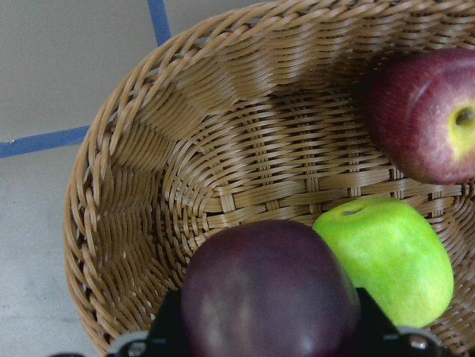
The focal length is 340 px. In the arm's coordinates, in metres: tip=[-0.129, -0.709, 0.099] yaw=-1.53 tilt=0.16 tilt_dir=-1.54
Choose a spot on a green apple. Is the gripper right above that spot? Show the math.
Green apple: pixel (394, 260)
Going straight down, the gripper lands at: (236, 249)
Gap right in the picture ≈ 0.076 m
Gap up in the picture ≈ 0.010 m (measured parallel to the ground, though from here the point appears below the landing spot)
Picture right, in the arm's axes = (cos(yaw), sin(yaw)) = (cos(-1.53), sin(-1.53)) = (0.041, -0.999)
Picture up, in the arm's axes = (-sin(yaw), cos(yaw)) = (0.999, 0.041)
Move = gap right × picture right + gap up × picture up = 0.076 × (0.041, -0.999) + 0.010 × (0.999, 0.041) = (0.013, -0.076) m
New position = tip + move = (-0.129, -0.709) + (0.013, -0.076) = (-0.116, -0.785) m
Distance to move = √(0.013² + (-0.076)²) = 0.077 m
Lined up (within 0.02 m)? 0.077 ≥ 0.02, so no
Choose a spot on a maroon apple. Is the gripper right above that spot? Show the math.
Maroon apple: pixel (268, 290)
Going straight down, the gripper lands at: (236, 249)
Gap right in the picture ≈ -0.007 m (measured parallel to the ground, though from here the point appears right of the landing spot)
Gap up in the picture ≈ 0.021 m (measured parallel to the ground, though from here the point appears below the landing spot)
Picture right, in the arm's axes = (cos(yaw), sin(yaw)) = (cos(-1.53), sin(-1.53)) = (0.041, -0.999)
Picture up, in the arm's axes = (-sin(yaw), cos(yaw)) = (0.999, 0.041)
Move = gap right × picture right + gap up × picture up = -0.007 × (0.041, -0.999) + 0.021 × (0.999, 0.041) = (0.021, 0.008) m
New position = tip + move = (-0.129, -0.709) + (0.021, 0.008) = (-0.108, -0.701) m
Distance to move = √(0.021² + 0.008²) = 0.022 m
Lined up (within 0.02 m)? 0.022 ≥ 0.02, so no
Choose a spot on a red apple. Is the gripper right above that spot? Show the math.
Red apple: pixel (423, 119)
Going straight down, the gripper lands at: (236, 249)
Gap right in the picture ≈ 0.097 m
Gap up in the picture ≈ 0.087 m
Picture right, in the arm's axes = (cos(yaw), sin(yaw)) = (cos(-1.53), sin(-1.53)) = (0.041, -0.999)
Picture up, in the arm's axes = (-sin(yaw), cos(yaw)) = (0.999, 0.041)
Move = gap right × picture right + gap up × picture up = 0.097 × (0.041, -0.999) + 0.087 × (0.999, 0.041) = (0.091, -0.093) m
New position = tip + move = (-0.129, -0.709) + (0.091, -0.093) = (-0.038, -0.802) m
Distance to move = √(0.091² + (-0.093)²) = 0.130 m
Lined up (within 0.02 m)? 0.130 ≥ 0.02, so no
